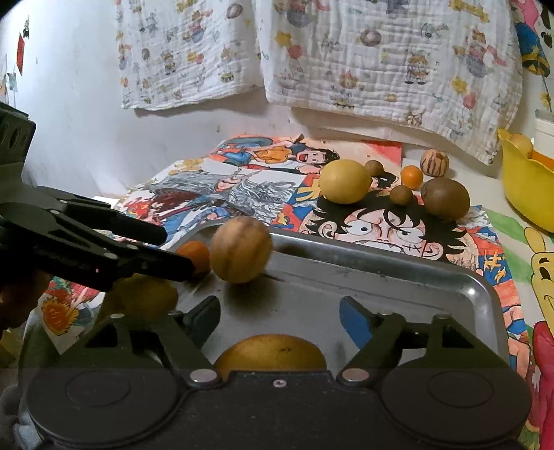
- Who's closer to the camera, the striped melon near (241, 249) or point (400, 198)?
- I'd say the striped melon near (241, 249).
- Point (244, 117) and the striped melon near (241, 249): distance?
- Somewhere around 443 mm.
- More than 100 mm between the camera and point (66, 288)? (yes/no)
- yes
